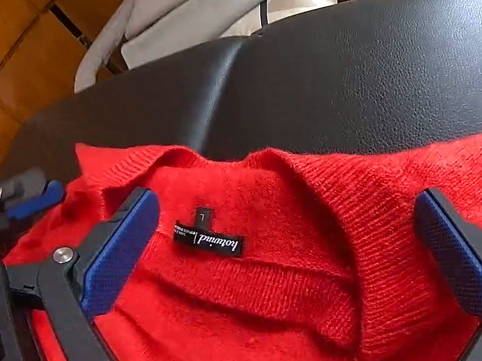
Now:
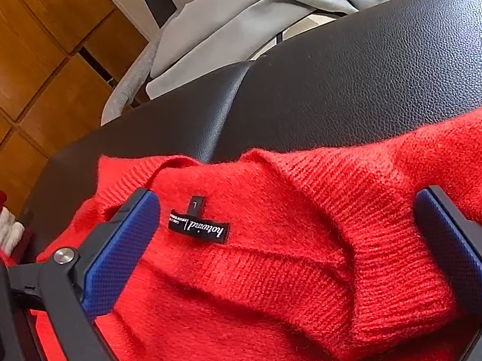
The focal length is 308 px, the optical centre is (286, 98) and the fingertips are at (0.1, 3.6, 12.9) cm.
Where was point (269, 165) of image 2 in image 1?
[283, 166]
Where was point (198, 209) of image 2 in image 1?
[206, 221]
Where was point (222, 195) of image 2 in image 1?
[233, 206]
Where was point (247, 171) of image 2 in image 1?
[259, 180]
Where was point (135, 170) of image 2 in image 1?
[127, 161]
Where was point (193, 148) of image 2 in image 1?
[185, 130]
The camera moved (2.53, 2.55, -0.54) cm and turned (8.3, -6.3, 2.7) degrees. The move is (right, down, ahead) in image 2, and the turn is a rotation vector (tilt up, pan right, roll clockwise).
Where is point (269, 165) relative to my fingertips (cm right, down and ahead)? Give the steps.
Match in image 1: (283, 166)
Lens distortion: small
Corrected for the turn = (283, 166) rotated by (-8.3, 6.3, -2.7) degrees = (322, 215)
Disparity in x = 322 − 269 = 53 px
Pixels from centre = 322 − 286 = 36 px
Depth = (focal length × move right − pixels from centre × move ahead) / disparity = (308 × 2.53 − 36 × (-0.54)) / 53 = (779.24 − (-19.44)) / 53 = 798.68 / 53 = 15.1 cm
Right of the camera = (x − centre x) × depth / focal length = (269 − 286) × 15.1 / 308 = -0.8 cm
Down from the camera = (y − centre y) × depth / focal length = (165 − 98) × 15.1 / 308 = 3.3 cm
From the fingertips = (right, down, depth) − fingertips = (-0.8, 3.3, 15.1) − (0.1, 3.6, 12.9) = (-0.9, -0.3, 2.2) cm
Is that point where the fingertips would close? no
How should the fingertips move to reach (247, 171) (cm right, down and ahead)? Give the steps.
Match in image 1: (259, 180)
Lens distortion: small
Corrected for the turn = (259, 180) rotated by (-8.3, 6.3, -2.7) degrees = (298, 230)
Disparity in y = 230 − 171 = 59 px
Pixels from centre = 230 − 98 = 132 px
Depth = (focal length × move down − pixels from centre × move ahead) / disparity = (308 × 2.55 − 132 × (-0.54)) / 59 = (785.4 − (-71.28)) / 59 = 856.68 / 59 = 14.5 cm
Right of the camera = (x − centre x) × depth / focal length = (247 − 286) × 14.5 / 308 = -1.8 cm
Down from the camera = (y − centre y) × depth / focal length = (171 − 98) × 14.5 / 308 = 3.4 cm
From the fingertips = (right, down, depth) − fingertips = (-1.8, 3.4, 14.5) − (0.1, 3.6, 12.9) = (-1.9, -0.2, 1.6) cm
Is that point where the fingertips would close? no
